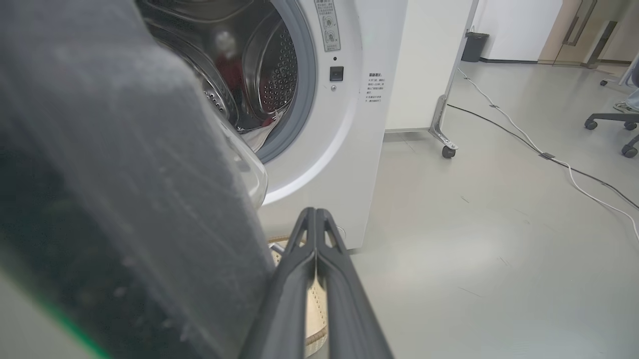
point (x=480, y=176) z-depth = 37.7 inches
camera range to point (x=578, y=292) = 22.5 inches
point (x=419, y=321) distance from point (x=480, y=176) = 27.6 inches
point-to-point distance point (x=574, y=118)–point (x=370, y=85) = 77.5 inches
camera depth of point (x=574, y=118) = 59.3 inches
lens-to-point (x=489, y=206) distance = 32.2 inches
